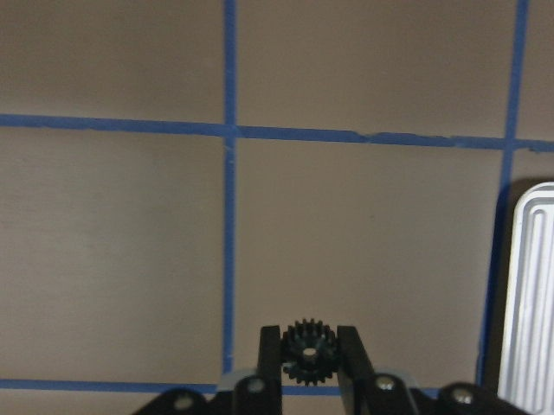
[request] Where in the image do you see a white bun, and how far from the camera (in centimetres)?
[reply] White bun not found
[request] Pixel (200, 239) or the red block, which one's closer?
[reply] Red block not visible
